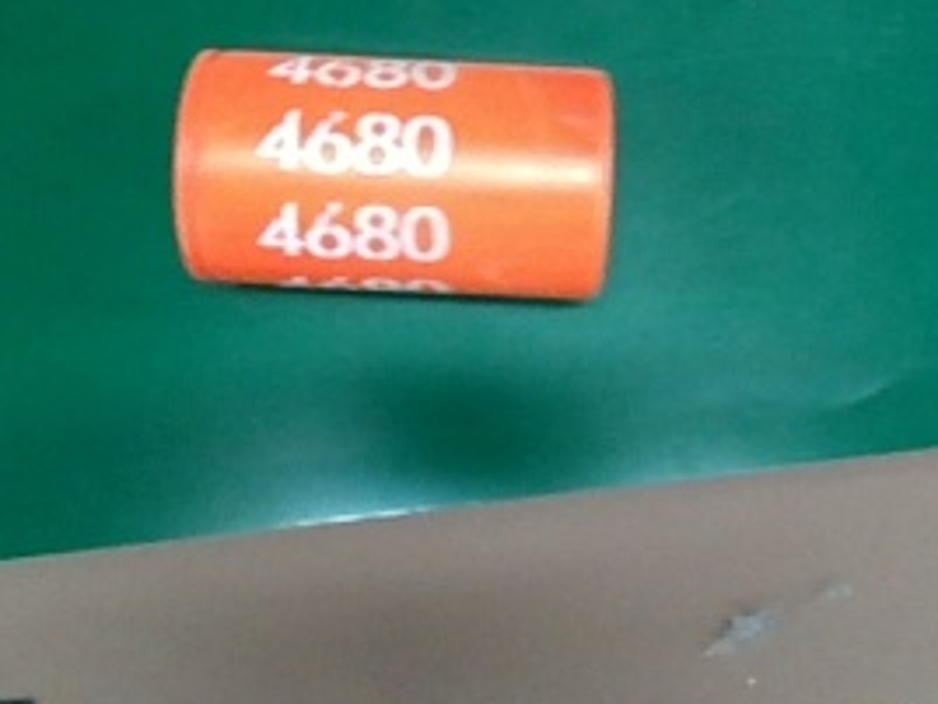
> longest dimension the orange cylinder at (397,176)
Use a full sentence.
The true length of the orange cylinder at (397,176), not its pixel size, is 2 inches.
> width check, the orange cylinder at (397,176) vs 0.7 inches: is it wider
yep
